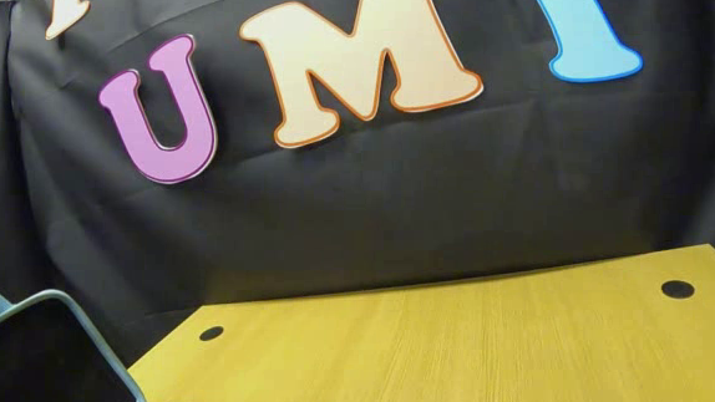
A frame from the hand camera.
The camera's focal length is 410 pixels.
How far does the camera sit from the surface at (x=419, y=315)?
(1) 37.1 centimeters
(2) 62.3 centimeters
=> (2)
How much distance separates the camera from the surface at (x=29, y=151)?
(1) 82.7 centimeters
(2) 50.2 centimeters
(3) 30.5 centimeters
(4) 136.3 centimeters
=> (1)
How far do you reckon the surface at (x=351, y=220) is from the surface at (x=284, y=54)?
(1) 37.2 centimeters
(2) 59.4 centimeters
(3) 14.6 centimeters
(4) 23.3 centimeters
=> (1)
Tell me which of the surface at (x=459, y=245) and the surface at (x=96, y=271) is more distant from the lens.
(1) the surface at (x=459, y=245)
(2) the surface at (x=96, y=271)
=> (2)
Can you tell how far the surface at (x=351, y=220) is from the camera?
(1) 71.9 centimeters
(2) 125.9 centimeters
(3) 220.3 centimeters
(4) 41.1 centimeters
=> (1)
From the camera, how far is the surface at (x=284, y=54)?
(1) 67.6 centimeters
(2) 41.1 centimeters
=> (1)
